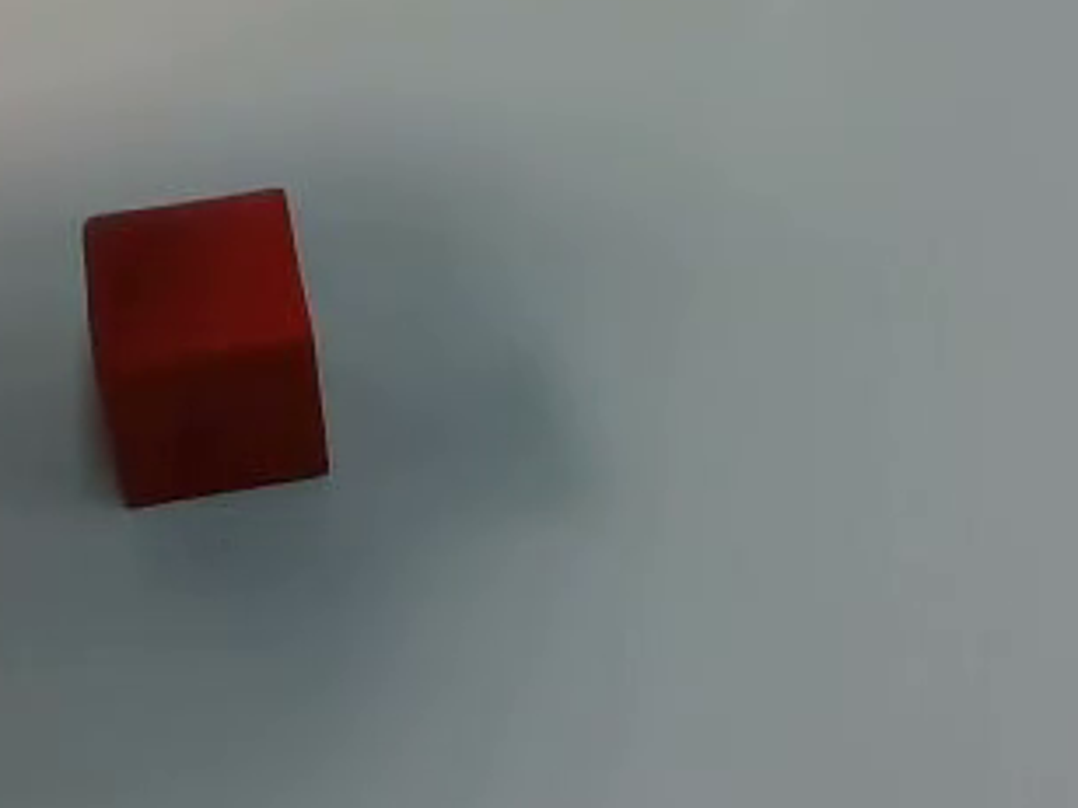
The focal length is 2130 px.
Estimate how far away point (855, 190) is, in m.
0.56
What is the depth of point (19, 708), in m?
0.46
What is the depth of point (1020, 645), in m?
0.46
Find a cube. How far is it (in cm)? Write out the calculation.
Pixel: (201, 344)
Edge pixels: (180, 205), (224, 492)
Size in pixels = √((224 - 180)² + (492 - 205)²) = 290 px
Physical size ≈ 6.7 cm
Depth = focal length · physical size / size in pixels = 2130 · 6.7 / 290 = 49.2 cm
